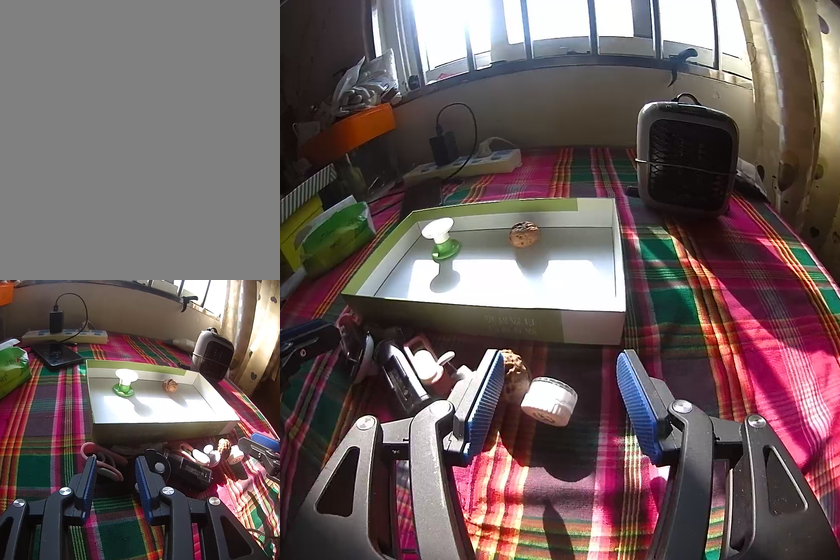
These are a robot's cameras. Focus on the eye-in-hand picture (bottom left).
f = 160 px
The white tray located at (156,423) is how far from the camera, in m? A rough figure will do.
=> ~0.17 meters
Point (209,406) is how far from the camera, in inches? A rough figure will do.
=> ~12 inches
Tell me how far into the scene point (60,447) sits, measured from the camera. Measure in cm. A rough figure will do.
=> ~15 centimeters
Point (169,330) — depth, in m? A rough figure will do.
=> ~0.59 meters
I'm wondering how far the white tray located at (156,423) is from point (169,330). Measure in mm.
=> ~593 millimeters
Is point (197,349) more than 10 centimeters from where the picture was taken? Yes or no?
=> yes
